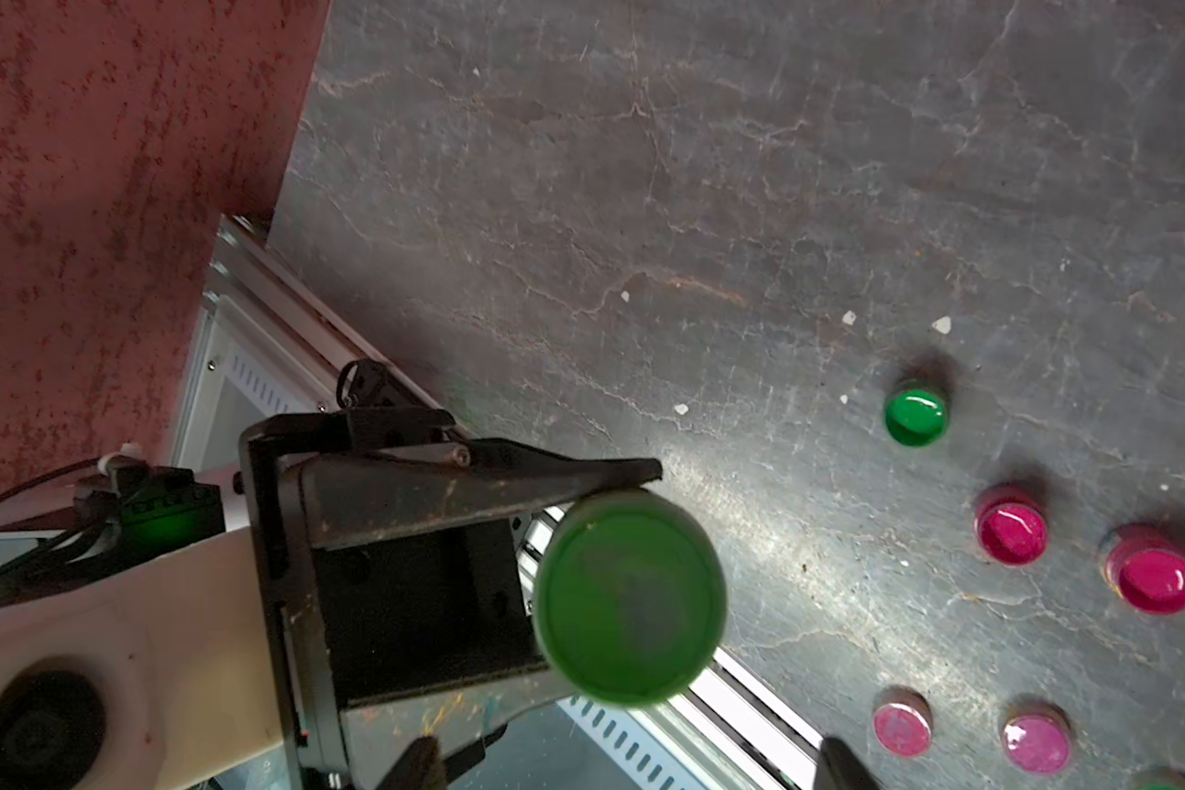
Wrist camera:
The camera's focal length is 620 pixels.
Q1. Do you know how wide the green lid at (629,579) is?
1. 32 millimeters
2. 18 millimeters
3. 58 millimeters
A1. 1.

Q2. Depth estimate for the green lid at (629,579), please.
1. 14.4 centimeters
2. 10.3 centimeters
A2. 2.

